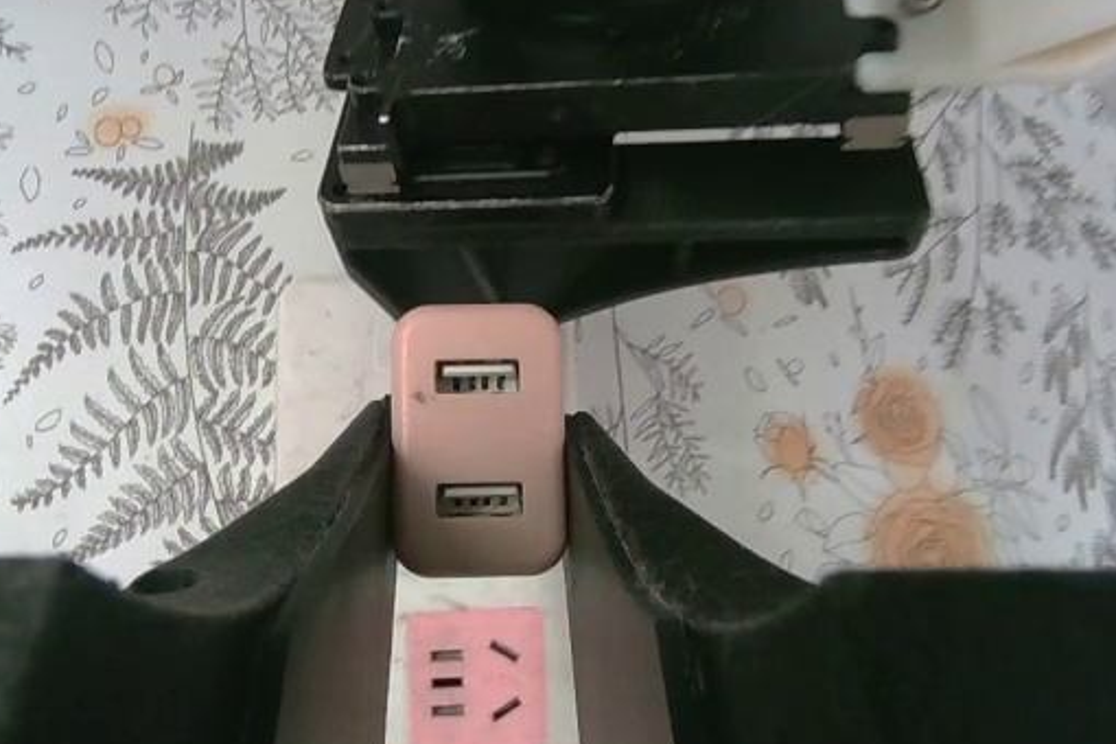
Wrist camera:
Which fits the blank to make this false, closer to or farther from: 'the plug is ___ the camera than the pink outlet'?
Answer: Farther from
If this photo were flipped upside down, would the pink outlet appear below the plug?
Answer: No
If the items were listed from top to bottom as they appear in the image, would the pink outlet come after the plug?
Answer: Yes
